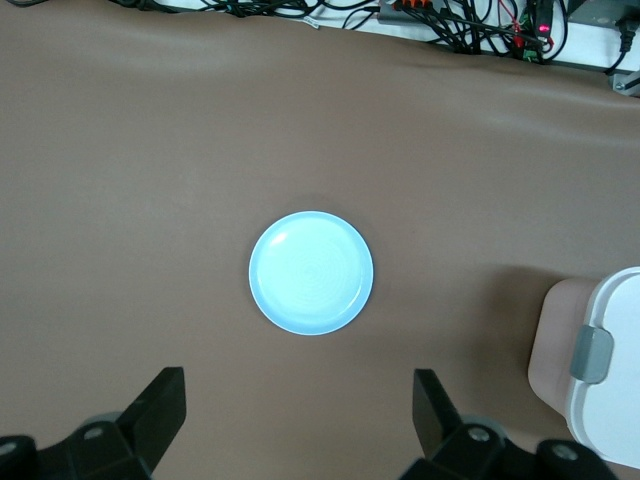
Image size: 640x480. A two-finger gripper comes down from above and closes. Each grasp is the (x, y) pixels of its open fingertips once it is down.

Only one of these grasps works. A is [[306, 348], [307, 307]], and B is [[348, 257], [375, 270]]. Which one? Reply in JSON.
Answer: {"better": "A", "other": "slips"}

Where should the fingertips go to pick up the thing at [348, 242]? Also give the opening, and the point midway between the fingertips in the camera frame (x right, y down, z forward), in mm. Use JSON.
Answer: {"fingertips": [[347, 266], [376, 260]], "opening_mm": 46, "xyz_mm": [60, 30, 600]}

